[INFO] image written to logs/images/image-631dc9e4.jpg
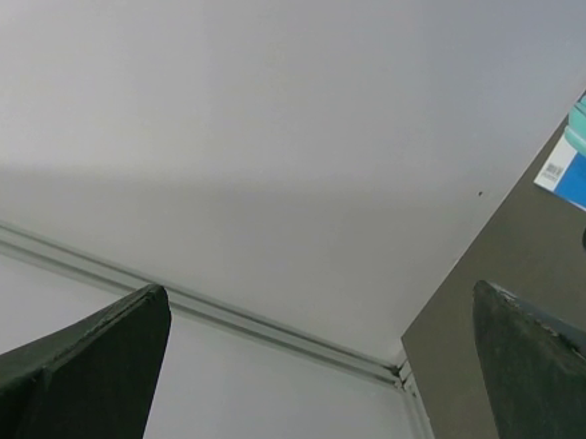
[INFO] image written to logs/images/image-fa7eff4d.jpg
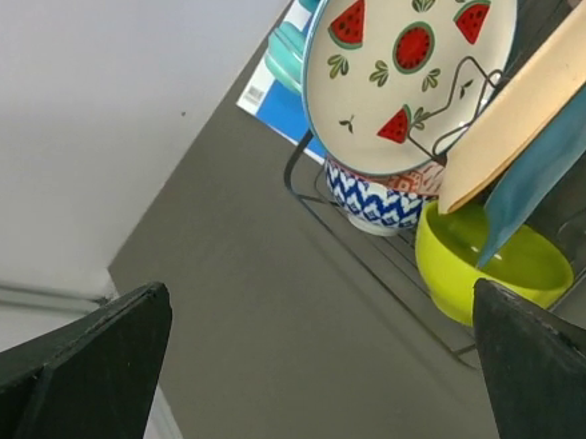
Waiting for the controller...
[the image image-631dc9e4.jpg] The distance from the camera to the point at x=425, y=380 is 752mm.
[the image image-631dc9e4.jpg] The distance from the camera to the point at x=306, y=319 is 835mm.
